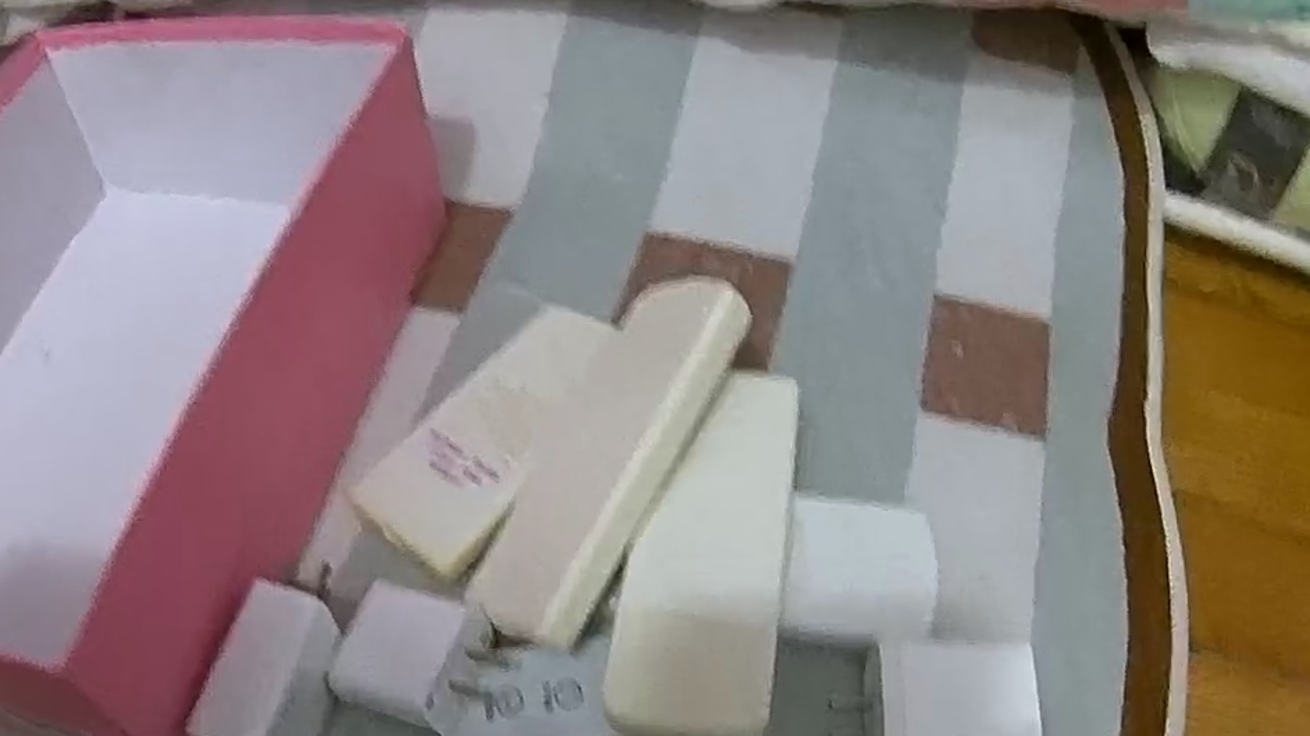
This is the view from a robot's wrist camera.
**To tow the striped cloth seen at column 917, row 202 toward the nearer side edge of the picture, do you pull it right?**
Yes

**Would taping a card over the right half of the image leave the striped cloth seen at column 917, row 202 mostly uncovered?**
No

